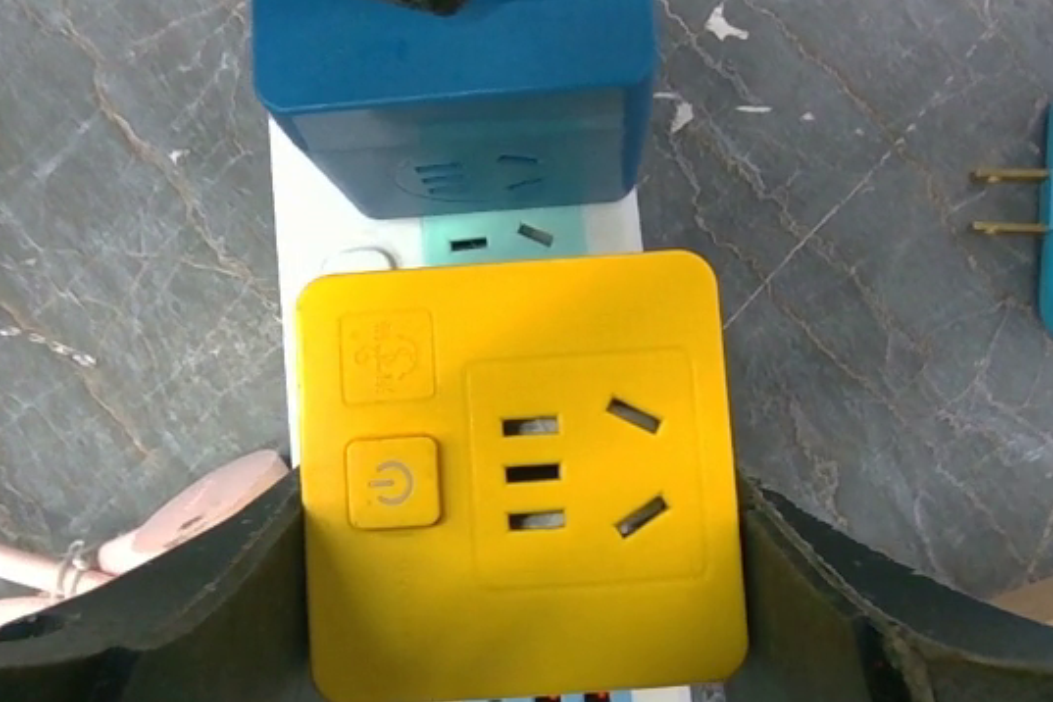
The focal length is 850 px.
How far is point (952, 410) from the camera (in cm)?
19.9
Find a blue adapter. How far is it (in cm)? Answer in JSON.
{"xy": [471, 112], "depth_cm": 12.5}
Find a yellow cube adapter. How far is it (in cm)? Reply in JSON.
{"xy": [516, 442], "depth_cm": 11.5}
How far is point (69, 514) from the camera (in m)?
0.212
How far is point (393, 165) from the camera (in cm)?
14.4
